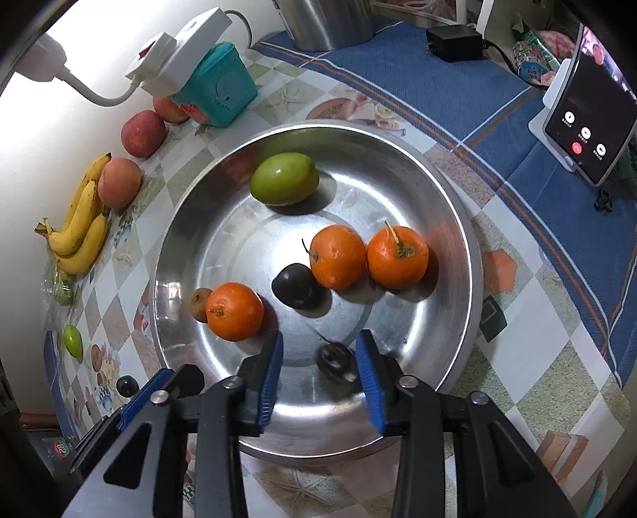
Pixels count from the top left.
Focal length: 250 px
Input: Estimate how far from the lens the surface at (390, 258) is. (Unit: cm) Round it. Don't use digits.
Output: twelve centimetres
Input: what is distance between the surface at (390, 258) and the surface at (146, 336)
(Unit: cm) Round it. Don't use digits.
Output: twenty-four centimetres
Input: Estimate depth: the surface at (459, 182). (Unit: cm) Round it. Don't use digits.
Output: fifteen centimetres
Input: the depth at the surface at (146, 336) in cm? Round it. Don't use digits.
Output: twenty-one centimetres
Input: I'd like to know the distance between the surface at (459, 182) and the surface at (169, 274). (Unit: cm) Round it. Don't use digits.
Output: twenty-four centimetres
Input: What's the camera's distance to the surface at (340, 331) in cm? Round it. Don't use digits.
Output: sixteen centimetres
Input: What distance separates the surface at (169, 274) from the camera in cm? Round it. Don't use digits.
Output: eighteen centimetres
